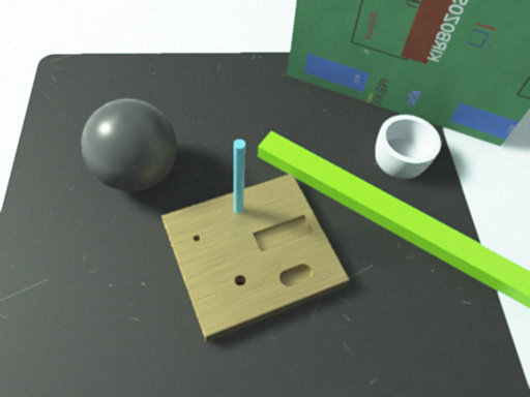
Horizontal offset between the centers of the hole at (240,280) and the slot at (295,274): 0.032 meters
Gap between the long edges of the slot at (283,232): 0.013 meters
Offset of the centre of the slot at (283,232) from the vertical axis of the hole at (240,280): 0.040 meters
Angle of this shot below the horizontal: 58°
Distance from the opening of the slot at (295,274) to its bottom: 0.007 meters
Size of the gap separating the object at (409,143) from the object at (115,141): 0.133 meters
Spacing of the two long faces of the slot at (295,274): 0.010 meters
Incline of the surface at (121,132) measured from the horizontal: 23°
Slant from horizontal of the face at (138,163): 63°
